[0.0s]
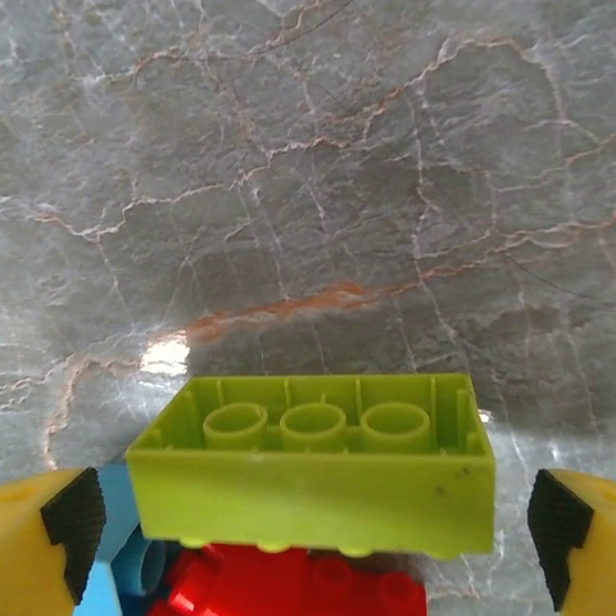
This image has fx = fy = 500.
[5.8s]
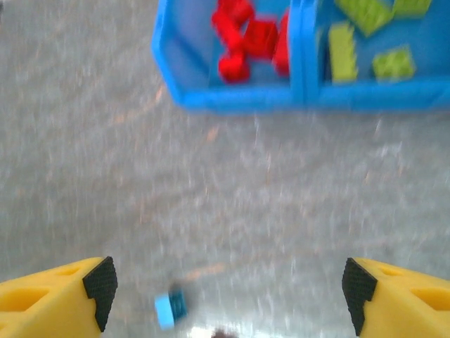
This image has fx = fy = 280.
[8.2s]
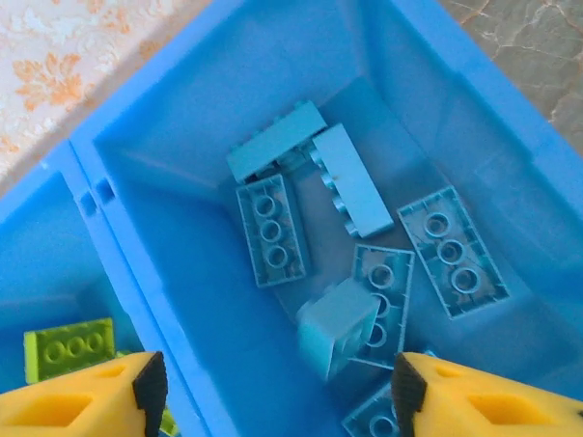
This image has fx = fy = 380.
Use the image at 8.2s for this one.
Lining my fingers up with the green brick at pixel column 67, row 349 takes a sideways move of 6 inches left.
